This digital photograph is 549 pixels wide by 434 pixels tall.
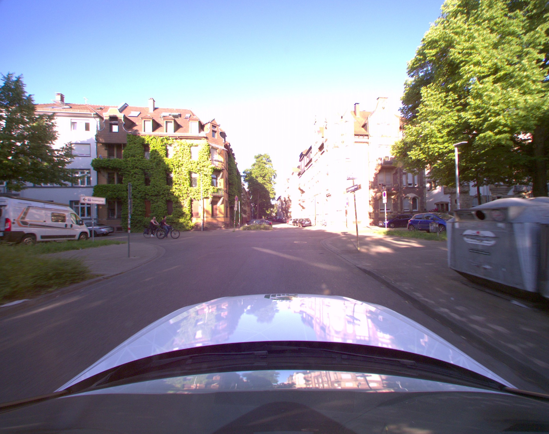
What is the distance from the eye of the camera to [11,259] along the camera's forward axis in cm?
431

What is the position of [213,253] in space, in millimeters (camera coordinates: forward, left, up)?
(8763, 2782, -1578)

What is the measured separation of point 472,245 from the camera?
12.2ft

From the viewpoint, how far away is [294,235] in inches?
627

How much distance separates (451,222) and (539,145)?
44.4 feet

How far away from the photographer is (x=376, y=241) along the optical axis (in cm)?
1076

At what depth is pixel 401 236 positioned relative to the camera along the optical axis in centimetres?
1250

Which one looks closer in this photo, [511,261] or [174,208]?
[511,261]

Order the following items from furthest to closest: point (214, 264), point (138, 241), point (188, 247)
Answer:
1. point (138, 241)
2. point (188, 247)
3. point (214, 264)

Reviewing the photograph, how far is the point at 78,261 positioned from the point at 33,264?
1.00m

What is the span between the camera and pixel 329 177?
28.7 m

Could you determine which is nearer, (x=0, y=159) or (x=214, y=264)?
(x=214, y=264)

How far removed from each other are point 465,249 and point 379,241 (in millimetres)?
6874

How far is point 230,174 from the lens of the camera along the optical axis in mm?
31781

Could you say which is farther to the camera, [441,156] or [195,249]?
[441,156]

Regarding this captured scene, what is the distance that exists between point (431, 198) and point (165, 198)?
40.4 m

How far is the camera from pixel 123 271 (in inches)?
241

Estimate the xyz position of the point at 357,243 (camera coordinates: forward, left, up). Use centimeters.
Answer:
(1044, -404, -140)

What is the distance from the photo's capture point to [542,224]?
8.81 feet

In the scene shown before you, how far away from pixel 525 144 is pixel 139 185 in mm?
34166

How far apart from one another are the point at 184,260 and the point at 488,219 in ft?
26.8

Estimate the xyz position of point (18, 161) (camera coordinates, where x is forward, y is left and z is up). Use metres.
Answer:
(12.73, 16.12, 3.32)

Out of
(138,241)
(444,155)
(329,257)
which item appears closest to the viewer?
(329,257)
